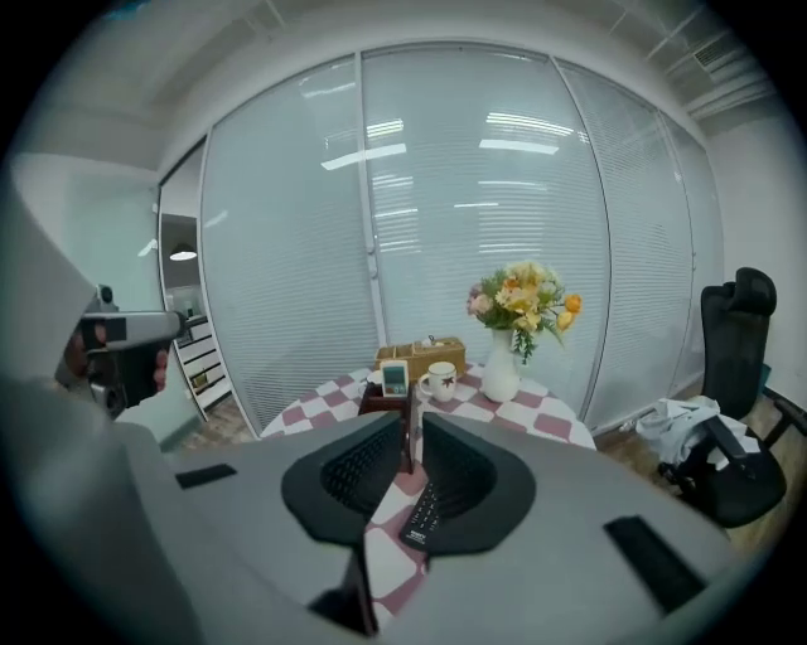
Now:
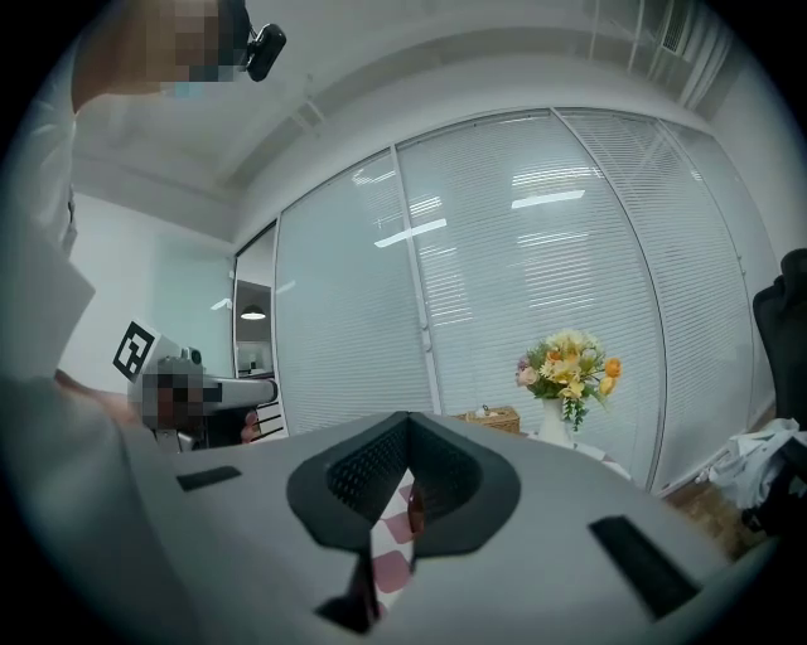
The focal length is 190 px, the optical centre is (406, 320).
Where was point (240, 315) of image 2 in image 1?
[168, 256]
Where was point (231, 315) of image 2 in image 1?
[157, 257]
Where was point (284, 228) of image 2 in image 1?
[215, 144]
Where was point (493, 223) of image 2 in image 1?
[459, 155]
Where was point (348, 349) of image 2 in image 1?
[285, 282]
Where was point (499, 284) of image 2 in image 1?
[456, 219]
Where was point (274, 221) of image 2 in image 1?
[203, 137]
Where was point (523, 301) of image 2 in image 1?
[478, 241]
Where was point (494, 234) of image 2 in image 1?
[458, 167]
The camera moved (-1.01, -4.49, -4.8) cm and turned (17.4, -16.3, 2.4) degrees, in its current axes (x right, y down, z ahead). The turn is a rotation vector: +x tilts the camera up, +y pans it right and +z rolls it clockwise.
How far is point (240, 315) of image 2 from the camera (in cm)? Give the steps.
Match in image 1: (168, 256)
Lens distortion: too large to triangulate
Depth ~ 243.5 cm
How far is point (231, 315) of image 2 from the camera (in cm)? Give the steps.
Match in image 1: (157, 257)
Lens distortion: too large to triangulate
Depth ~ 155.9 cm
